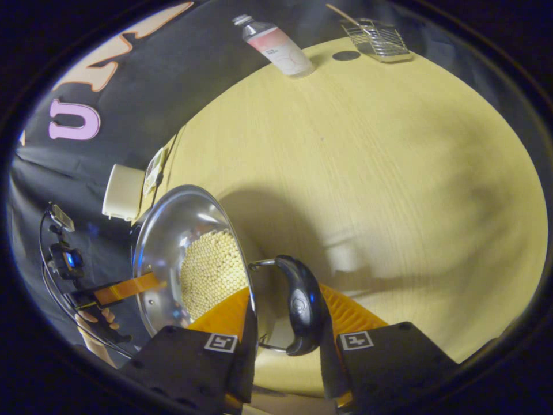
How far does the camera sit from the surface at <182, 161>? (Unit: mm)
421 mm.
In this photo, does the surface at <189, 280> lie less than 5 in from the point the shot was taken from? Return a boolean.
False
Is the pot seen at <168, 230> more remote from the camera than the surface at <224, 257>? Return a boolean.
True
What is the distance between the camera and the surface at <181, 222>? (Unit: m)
0.235 m.
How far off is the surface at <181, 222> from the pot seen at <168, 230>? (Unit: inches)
1.3 in.
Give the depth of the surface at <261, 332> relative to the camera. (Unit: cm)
9.3 cm.
